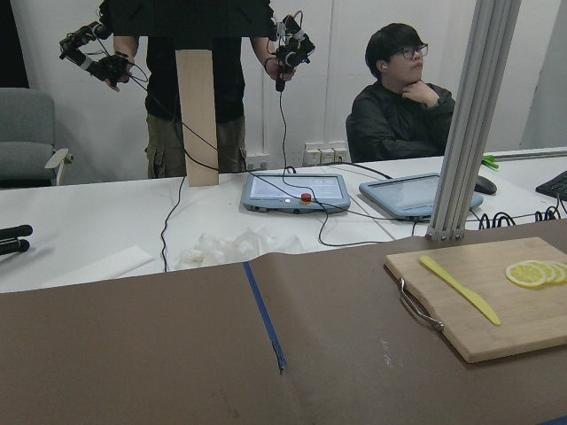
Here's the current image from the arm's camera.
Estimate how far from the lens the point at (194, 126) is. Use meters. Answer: I'd say 1.194 metres.
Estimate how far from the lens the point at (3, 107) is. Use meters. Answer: I'd say 1.900 metres.
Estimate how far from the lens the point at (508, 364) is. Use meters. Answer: I'd say 0.528 metres.
